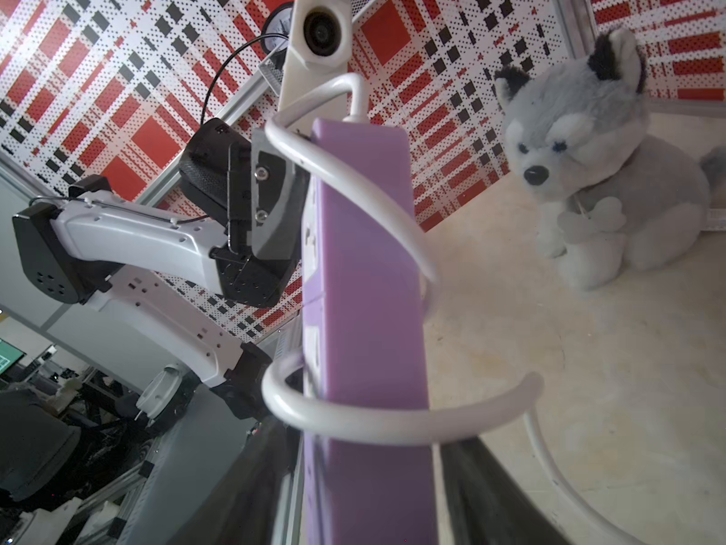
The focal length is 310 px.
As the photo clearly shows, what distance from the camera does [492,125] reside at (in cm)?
64.6

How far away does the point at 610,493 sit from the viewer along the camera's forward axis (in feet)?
0.790

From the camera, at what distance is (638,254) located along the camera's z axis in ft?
1.058

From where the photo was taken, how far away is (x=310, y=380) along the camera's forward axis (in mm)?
96

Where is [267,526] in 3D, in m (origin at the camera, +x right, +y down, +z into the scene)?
(-0.025, 0.063, 0.081)

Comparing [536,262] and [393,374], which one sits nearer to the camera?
[393,374]

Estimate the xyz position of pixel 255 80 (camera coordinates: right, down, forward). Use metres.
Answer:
(-0.199, -0.330, 0.555)

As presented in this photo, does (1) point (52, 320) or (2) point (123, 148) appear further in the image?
(1) point (52, 320)

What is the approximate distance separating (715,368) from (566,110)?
229mm

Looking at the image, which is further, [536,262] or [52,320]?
[52,320]

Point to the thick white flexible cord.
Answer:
(373,423)

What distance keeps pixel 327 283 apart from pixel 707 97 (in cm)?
69.8

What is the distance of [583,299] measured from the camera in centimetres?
35.8

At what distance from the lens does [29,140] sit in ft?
1.973

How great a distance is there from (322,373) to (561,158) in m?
0.293

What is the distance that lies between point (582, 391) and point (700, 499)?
9.5 centimetres

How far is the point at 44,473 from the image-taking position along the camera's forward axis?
185.3 centimetres

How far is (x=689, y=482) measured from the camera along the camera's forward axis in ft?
0.723
